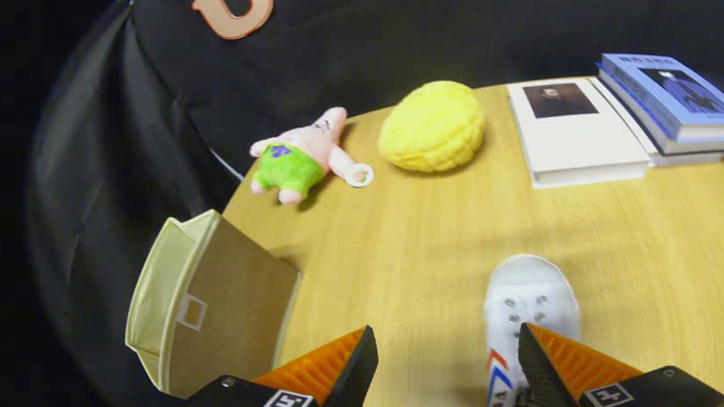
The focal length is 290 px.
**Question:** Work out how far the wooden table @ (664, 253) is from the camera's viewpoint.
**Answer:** About 16.7 cm from the camera.

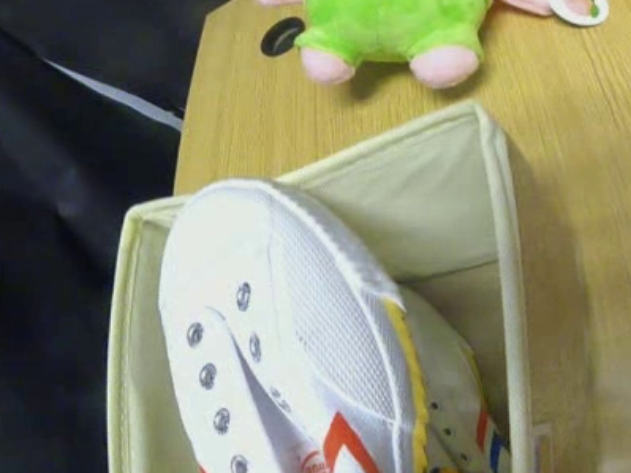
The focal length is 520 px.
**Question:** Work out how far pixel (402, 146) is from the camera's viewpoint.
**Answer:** About 19.2 cm from the camera.

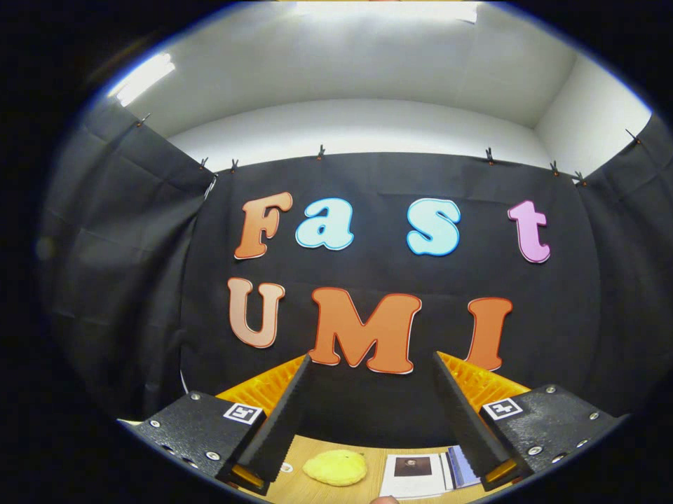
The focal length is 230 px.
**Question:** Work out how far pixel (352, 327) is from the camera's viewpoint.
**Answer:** About 74.2 cm from the camera.

